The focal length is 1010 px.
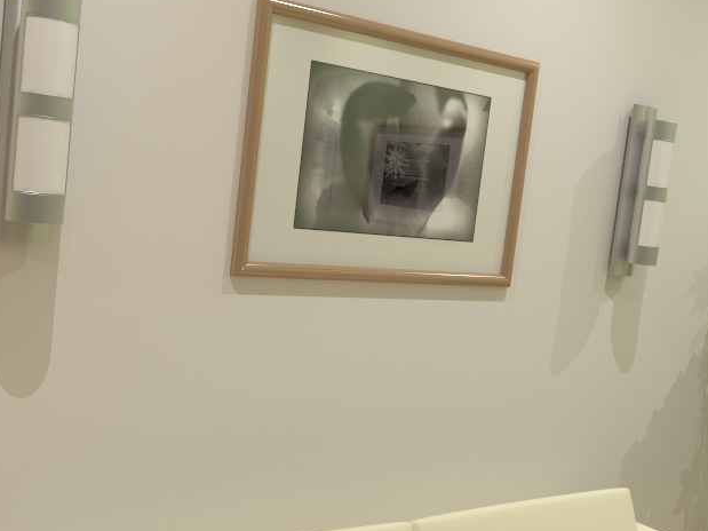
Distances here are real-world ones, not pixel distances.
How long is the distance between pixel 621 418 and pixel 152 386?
1.87 metres

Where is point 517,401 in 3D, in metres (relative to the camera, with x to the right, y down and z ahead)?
(0.53, 0.44, 3.28)

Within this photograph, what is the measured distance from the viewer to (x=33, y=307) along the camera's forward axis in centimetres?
229

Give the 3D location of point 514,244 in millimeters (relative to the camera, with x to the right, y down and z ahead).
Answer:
(498, -65, 3138)

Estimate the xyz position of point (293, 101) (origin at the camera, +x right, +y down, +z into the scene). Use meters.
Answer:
(-0.15, -0.42, 2.62)

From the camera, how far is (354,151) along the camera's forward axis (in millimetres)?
2753

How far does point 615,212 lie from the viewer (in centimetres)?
345

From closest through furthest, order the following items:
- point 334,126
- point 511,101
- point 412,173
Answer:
point 334,126 → point 412,173 → point 511,101

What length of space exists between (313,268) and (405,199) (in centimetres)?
37

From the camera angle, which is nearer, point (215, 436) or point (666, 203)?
point (215, 436)

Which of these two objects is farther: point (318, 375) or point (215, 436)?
point (318, 375)

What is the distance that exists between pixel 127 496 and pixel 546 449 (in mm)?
1514

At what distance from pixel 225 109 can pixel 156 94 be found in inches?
7.3

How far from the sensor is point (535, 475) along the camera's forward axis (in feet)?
11.1

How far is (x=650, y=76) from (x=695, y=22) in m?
0.31

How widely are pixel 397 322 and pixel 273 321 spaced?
422mm

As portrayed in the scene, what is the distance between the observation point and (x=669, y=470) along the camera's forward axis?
386cm

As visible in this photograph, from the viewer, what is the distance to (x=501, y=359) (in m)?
3.21

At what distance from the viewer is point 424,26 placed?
2.84 metres

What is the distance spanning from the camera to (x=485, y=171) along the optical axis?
3.05 metres

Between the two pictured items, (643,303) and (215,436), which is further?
(643,303)

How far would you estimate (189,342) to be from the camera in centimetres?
253

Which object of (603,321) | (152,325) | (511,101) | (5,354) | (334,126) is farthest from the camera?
(603,321)
